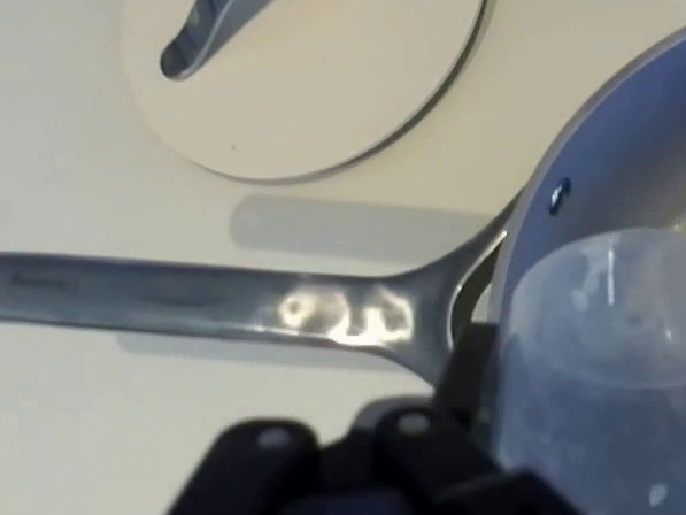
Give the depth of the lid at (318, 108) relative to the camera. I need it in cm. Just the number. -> 41.3
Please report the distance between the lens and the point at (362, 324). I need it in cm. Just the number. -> 26.1
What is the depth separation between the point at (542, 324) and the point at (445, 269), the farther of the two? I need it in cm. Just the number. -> 11.1
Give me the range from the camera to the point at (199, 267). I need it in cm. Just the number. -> 28.7
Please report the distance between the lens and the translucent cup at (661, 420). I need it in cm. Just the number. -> 12.3
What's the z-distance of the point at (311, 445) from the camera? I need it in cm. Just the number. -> 11.5
